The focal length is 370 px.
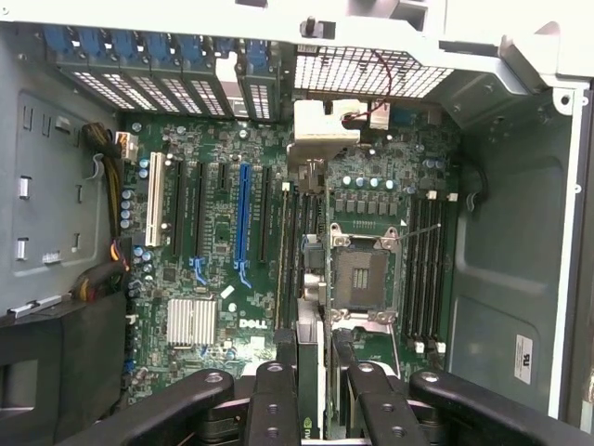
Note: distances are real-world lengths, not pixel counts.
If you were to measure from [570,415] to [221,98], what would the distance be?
312mm

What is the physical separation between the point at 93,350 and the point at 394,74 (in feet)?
0.997

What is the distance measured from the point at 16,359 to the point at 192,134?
223 millimetres

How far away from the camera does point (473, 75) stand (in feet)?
0.764

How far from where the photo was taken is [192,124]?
345mm

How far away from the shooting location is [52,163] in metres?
0.250

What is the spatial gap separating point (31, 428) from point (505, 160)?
1.230 ft

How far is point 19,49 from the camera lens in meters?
0.214

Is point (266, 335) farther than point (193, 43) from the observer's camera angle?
Yes

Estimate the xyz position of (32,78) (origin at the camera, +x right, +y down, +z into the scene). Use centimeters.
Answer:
(-16.4, -9.3, 22.5)

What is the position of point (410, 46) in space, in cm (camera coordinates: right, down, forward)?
(6.4, -10.1, 20.3)

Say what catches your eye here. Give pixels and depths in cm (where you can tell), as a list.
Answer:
- motherboard (214, 269): 34.7 cm
- processor socket (361, 273): 35.1 cm
- gpu (311, 308)

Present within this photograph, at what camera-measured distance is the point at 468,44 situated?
0.714 ft

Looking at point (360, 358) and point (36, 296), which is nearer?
point (36, 296)

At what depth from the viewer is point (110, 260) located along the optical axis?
338 mm

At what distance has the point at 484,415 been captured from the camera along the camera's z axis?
3.39 inches

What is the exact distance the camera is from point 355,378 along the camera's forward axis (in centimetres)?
10.4

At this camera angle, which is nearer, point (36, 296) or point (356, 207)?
point (36, 296)
